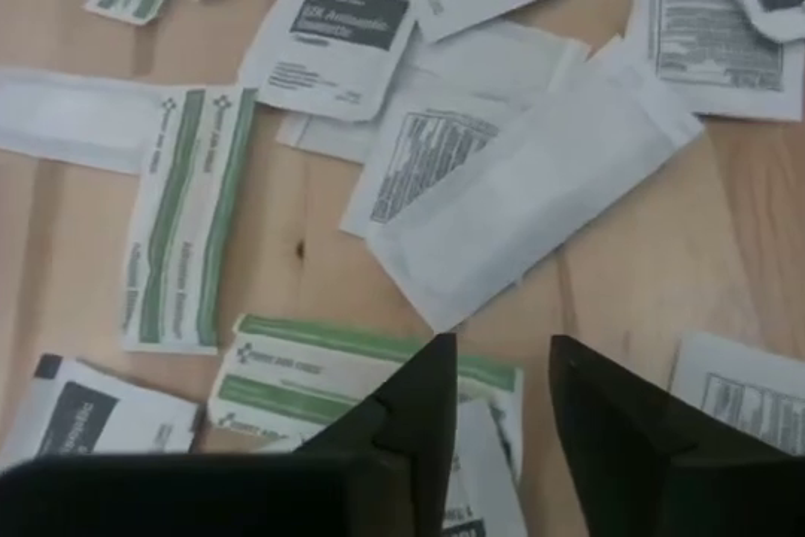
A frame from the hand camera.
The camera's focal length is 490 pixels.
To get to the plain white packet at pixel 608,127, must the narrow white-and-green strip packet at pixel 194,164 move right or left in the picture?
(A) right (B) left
(A) right
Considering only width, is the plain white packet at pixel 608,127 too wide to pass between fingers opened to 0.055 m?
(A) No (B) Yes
(A) No
